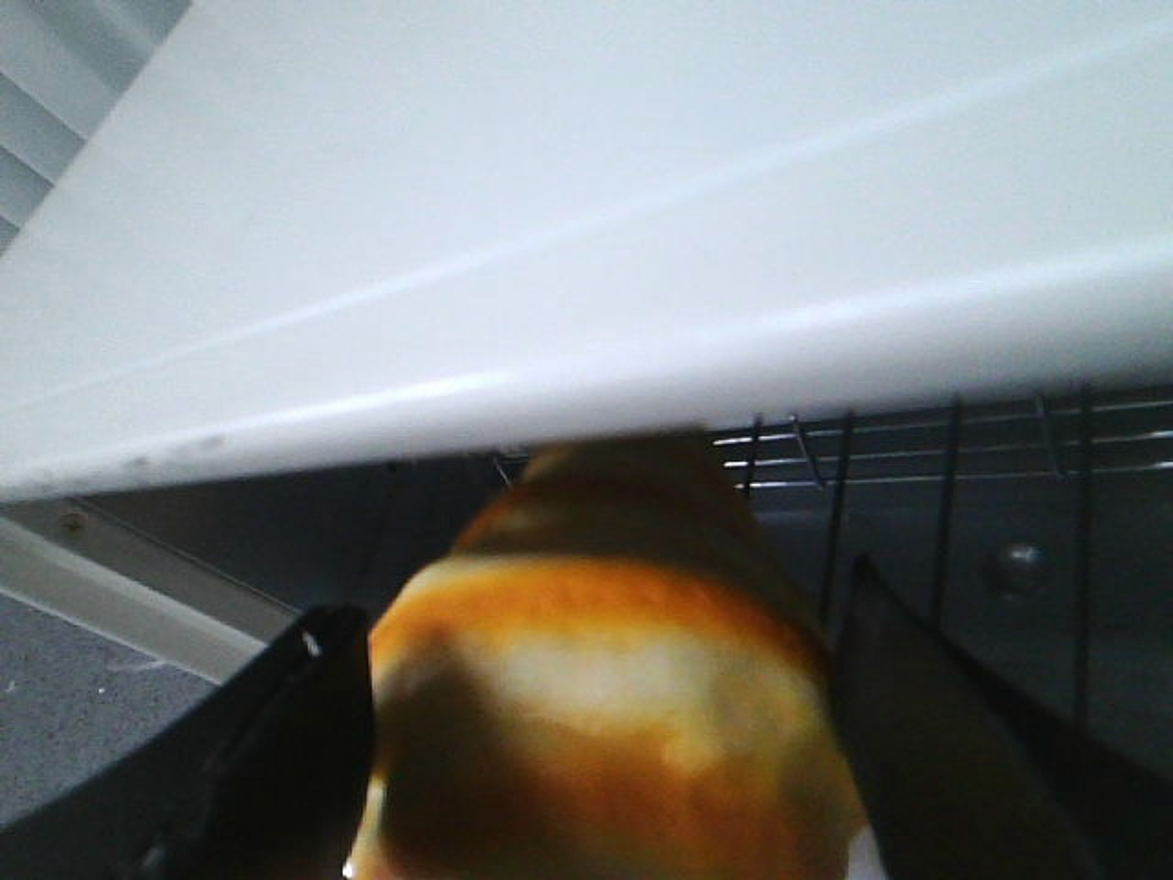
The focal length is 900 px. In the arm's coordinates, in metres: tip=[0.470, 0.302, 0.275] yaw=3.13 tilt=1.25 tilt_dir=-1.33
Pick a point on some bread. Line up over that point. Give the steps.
Bread: pixel (600, 679)
Where the gripper would land: (604, 666)
Offset right in the picture ≈ 0.005 m
Offset up in the picture ≈ -0.008 m
Picture right, in the arm's axes = (cos(yaw), sin(yaw)) = (cos(3.13), sin(3.13)) = (-1.000, 0.012)
Picture up, in the arm's axes = (-sin(yaw), cos(yaw)) = (-0.012, -1.000)
Move = offset right * picture right + offset up * picture up = 0.005 * (-1.000, 0.012) + (-0.008) * (-0.012, -1.000) = (-0.005, 0.008) m
New position = tip + move = (0.470, 0.302) + (-0.005, 0.008) = (0.465, 0.310) m
Distance to move = sqrt((-0.005)^2 + 0.008^2) = 0.009 m
Already lined up (within 0.02 m)? 0.009 < 0.02, so yes
